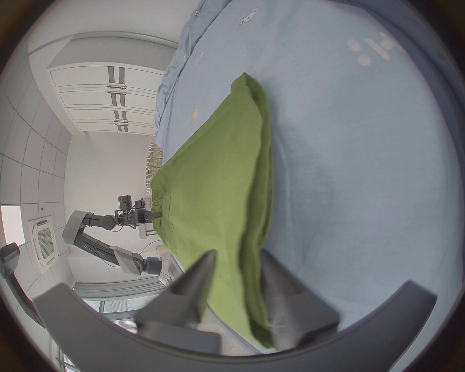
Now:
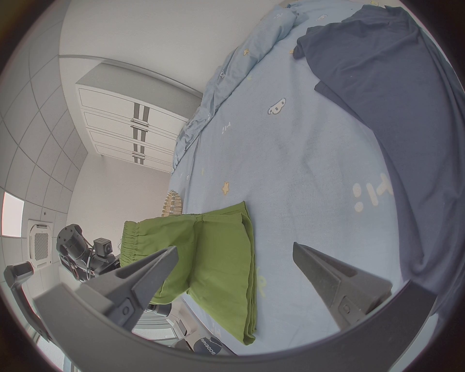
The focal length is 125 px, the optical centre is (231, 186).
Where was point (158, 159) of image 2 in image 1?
[142, 123]
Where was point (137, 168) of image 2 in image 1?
[122, 137]
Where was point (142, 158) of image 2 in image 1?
[126, 125]
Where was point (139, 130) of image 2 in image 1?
[117, 94]
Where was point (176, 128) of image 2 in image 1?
[155, 84]
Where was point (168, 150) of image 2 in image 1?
[151, 111]
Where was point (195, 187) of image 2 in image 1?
[172, 131]
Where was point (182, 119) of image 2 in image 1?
[160, 73]
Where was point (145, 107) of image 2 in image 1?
[120, 69]
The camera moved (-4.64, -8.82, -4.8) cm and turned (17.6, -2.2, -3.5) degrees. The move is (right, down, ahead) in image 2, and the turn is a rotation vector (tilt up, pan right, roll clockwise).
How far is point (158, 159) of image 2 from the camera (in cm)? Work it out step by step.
In image 1: (142, 123)
Lens distortion: too large to triangulate
Depth by eye ≈ 205.6 cm
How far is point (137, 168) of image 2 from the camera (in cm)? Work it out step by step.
In image 1: (122, 137)
Lens distortion: too large to triangulate
Depth by eye ≈ 230.3 cm
